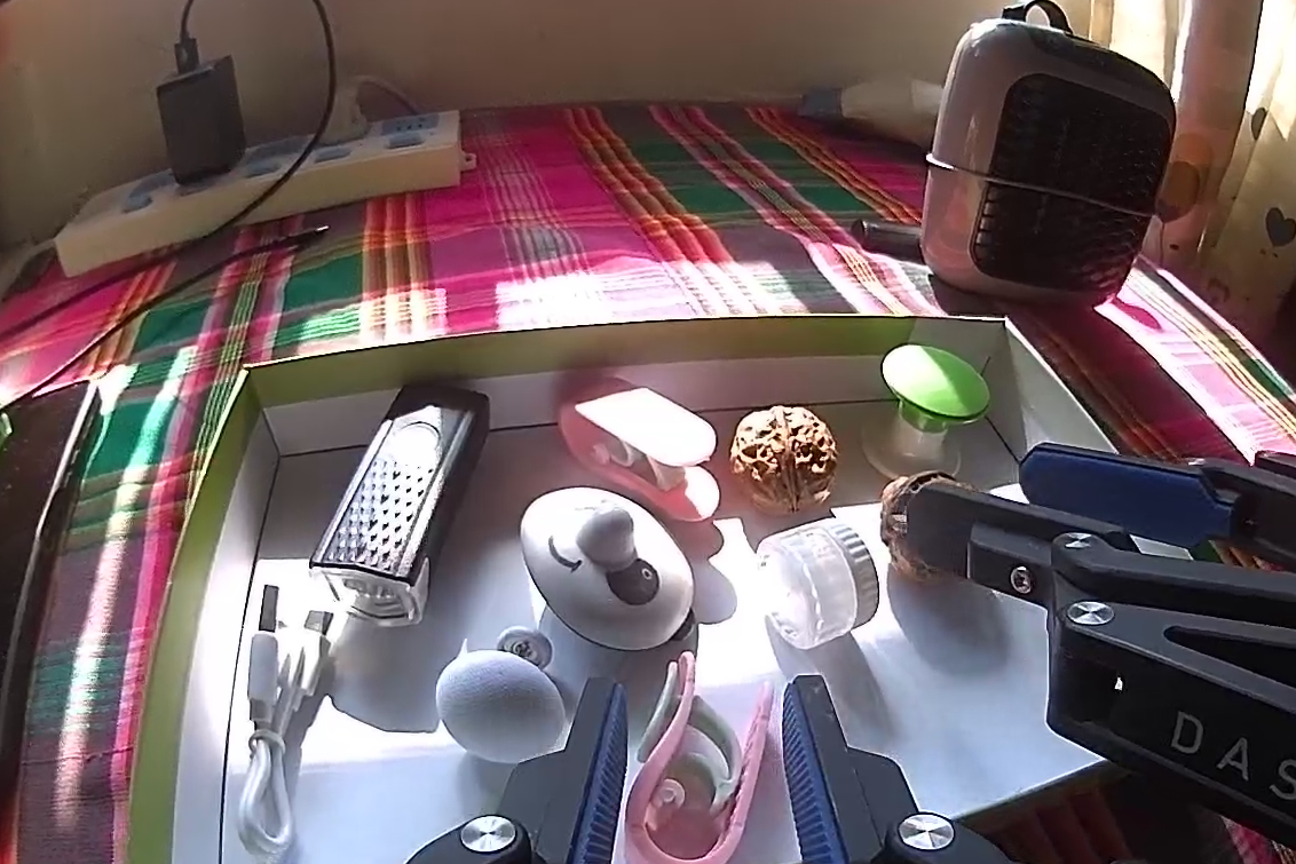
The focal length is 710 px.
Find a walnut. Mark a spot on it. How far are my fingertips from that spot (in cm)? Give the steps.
Where the fingertips would meet: pixel (700, 703), depth ≈ 13.1 cm
Walnut: pixel (782, 451), depth ≈ 18.0 cm
Forward = object depth - fingertip depth = 18.0 - 13.1 = 4.9 cm
Right of the fingertips ≈ 2.1 cm
Down from the fingertips ≈ -5.2 cm
Straight-line distance = sqrt(forward^2 + right^2 + down^2) = sqrt(4.9^2 + 2.1^2 + (-5.2)^2) = 7.4 cm
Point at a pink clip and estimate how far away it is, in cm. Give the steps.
Position in the image: (648, 446)
Edges: (566, 403), (718, 485)
Apparent span = sqrt((718 - 566)^2 + (485 - 403)^2) = 173 px
Actual span ≈ 4.6 cm
Distance = focal length * actual span / apparent span = 710 * 4.6 / 173 = 18.9 cm
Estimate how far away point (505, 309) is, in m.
0.252
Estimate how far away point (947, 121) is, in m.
0.252
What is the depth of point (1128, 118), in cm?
22.9
